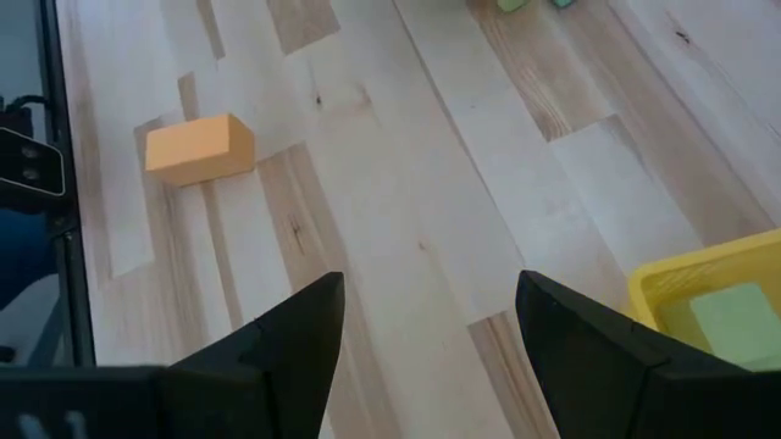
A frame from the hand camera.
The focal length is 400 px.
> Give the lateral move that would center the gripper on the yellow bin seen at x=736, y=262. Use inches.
5.1 inches to the right
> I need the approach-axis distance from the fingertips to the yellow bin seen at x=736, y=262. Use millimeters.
approx. 50 millimeters
